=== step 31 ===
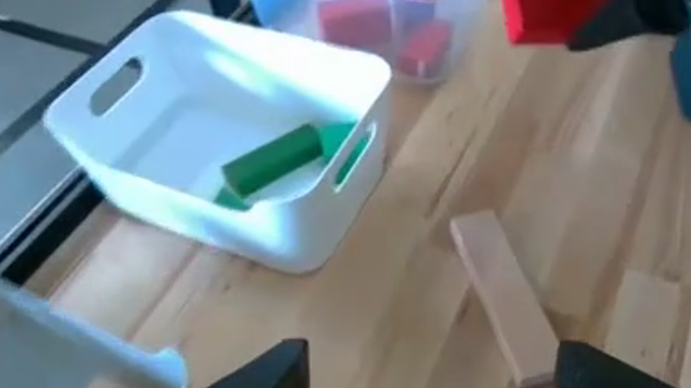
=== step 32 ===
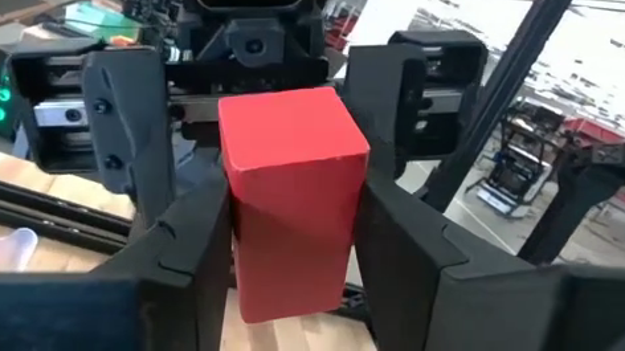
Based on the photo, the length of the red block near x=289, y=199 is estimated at 61 millimeters.
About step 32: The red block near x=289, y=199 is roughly 28 millimeters across.
